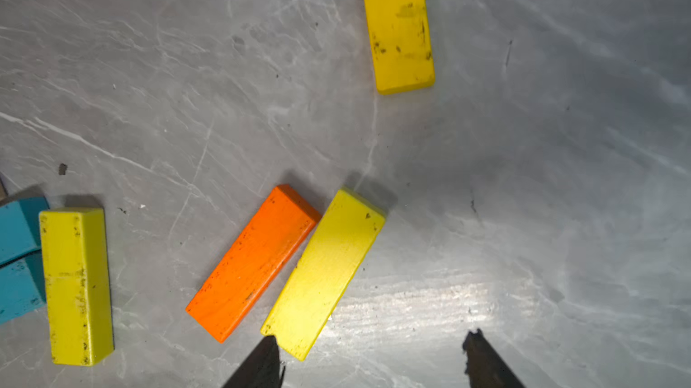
Horizontally, the orange block at 285,218 is offset from the gripper to the left.
In this image, the slanted yellow block at 71,227 sits on the gripper's left.
The forward offset of the slanted yellow block at 71,227 from the gripper's fingertips along the tool axis is 85 millimeters.
